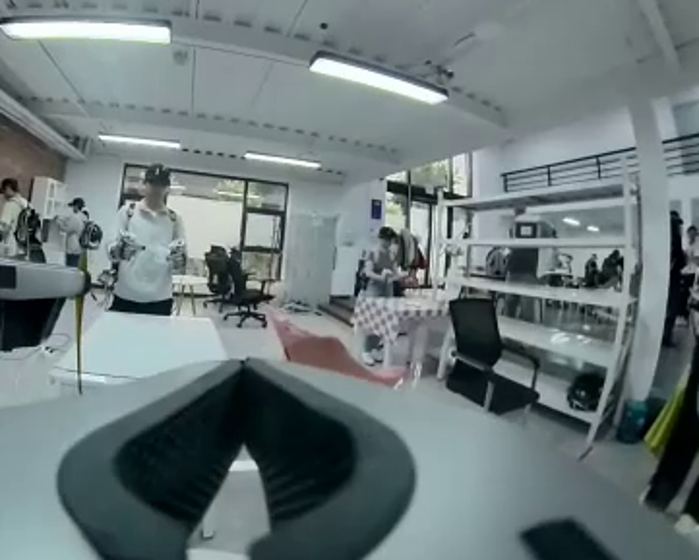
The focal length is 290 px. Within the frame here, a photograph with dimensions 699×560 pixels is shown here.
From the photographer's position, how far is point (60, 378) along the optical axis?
1.894 feet

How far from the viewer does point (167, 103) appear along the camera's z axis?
254.1 centimetres

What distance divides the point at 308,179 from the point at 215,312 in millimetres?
2649

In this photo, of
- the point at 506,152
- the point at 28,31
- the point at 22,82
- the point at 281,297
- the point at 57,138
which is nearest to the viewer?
the point at 28,31

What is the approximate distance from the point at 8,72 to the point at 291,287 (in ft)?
16.179

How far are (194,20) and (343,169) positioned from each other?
3.374 meters

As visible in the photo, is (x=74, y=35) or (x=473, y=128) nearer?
(x=74, y=35)

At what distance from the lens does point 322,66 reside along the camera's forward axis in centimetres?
162.9

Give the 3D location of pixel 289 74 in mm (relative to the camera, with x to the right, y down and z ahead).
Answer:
(-436, -1847, 2237)

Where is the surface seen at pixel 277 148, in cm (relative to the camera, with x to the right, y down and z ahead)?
(-97.0, -191.9, 393.1)

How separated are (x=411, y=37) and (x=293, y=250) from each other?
11.642 feet

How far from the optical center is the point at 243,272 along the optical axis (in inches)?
156.22

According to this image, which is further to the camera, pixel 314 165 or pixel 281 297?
pixel 281 297

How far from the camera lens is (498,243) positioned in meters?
2.744

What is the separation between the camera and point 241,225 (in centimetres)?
436.7

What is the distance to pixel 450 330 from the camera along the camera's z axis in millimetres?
3012

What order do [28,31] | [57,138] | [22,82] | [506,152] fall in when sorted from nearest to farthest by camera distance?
[28,31]
[22,82]
[57,138]
[506,152]

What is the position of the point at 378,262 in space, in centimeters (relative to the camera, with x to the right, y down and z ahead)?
(31.6, -18.5, 331.4)

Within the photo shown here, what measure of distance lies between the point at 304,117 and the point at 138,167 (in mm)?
2797

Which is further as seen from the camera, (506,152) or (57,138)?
(506,152)

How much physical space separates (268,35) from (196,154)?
9.458ft

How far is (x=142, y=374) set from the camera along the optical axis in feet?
2.485

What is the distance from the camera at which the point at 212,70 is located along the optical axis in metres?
2.015
